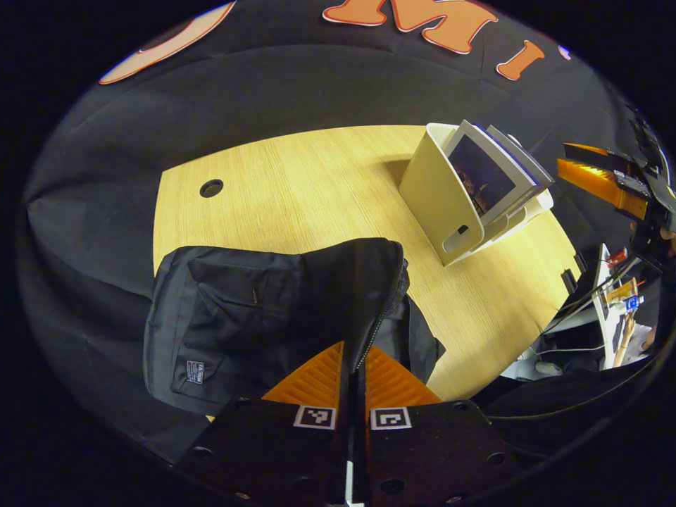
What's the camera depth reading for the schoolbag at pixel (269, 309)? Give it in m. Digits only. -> 0.296
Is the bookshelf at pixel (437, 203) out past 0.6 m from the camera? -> No.
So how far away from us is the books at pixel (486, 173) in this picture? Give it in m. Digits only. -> 0.270
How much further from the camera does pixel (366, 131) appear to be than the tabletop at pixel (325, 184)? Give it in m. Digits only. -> 0.112
